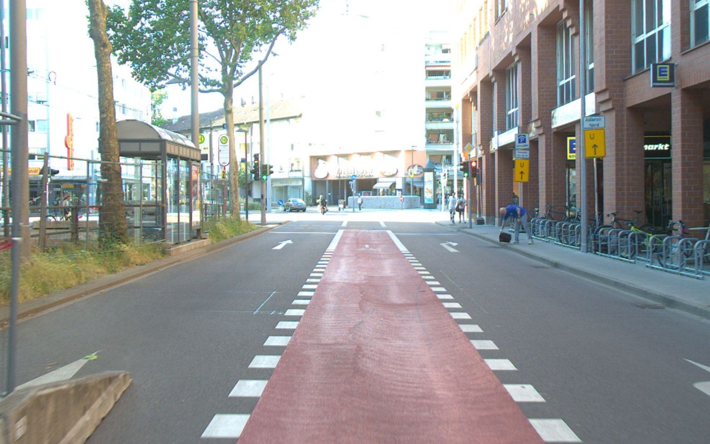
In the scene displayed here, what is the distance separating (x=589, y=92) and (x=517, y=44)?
7.96 meters

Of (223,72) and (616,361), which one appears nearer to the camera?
(616,361)

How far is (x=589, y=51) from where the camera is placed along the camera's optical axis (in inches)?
916

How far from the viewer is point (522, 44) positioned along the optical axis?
1191 inches

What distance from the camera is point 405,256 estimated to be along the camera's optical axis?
19.6 m

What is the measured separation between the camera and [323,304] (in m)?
10.6

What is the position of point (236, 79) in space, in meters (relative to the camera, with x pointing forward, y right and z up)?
(33.10, -5.31, 6.11)

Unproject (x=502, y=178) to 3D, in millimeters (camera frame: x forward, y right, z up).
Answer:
(36424, 7349, 2063)

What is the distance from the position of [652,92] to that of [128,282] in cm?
1277

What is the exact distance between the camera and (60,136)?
78.8 meters

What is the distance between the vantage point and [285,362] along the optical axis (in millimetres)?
6995

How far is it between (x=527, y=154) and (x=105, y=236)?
743 inches

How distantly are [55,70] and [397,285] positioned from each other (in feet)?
245

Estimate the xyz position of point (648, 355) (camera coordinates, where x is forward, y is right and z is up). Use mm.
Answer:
(7383, 2953, -1284)

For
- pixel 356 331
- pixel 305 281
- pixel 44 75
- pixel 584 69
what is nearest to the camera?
pixel 356 331

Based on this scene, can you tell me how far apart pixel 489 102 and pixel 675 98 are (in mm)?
23928

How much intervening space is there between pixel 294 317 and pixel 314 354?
2297mm

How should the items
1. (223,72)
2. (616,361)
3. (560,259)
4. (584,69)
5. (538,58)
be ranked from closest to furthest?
(616,361) → (560,259) → (584,69) → (538,58) → (223,72)

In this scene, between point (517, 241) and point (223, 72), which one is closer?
point (517, 241)

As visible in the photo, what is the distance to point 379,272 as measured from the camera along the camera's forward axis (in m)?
15.4

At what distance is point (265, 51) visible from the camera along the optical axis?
34.8 metres

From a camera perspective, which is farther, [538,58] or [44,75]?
[44,75]

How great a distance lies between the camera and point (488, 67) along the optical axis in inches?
1463
